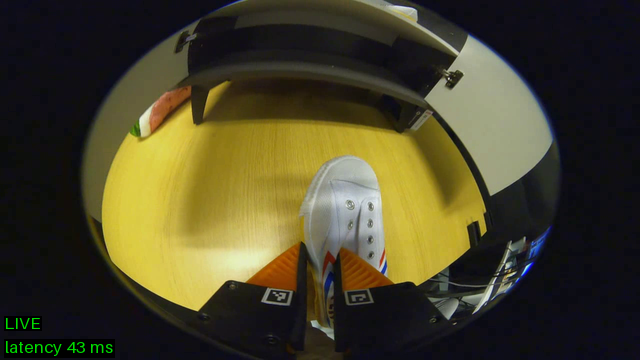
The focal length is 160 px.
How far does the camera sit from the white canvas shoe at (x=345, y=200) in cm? About 14.9 centimeters from the camera.
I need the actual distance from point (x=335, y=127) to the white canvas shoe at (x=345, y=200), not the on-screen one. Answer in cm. Best guess: 21.6 centimeters.
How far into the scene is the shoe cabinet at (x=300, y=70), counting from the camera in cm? Roughly 17.5 centimeters.
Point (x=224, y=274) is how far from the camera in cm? Maybe 14.2 centimeters.
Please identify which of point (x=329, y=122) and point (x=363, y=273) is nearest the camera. point (x=363, y=273)
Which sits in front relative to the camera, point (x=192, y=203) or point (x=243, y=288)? Point (x=243, y=288) is nearer the lens.
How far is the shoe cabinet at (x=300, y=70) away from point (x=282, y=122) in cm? Straight line: 12.7 centimeters.
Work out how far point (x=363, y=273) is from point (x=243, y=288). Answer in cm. That's roughly 8.4 centimeters.
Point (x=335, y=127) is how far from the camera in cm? I'd estimate 30.9 centimeters.
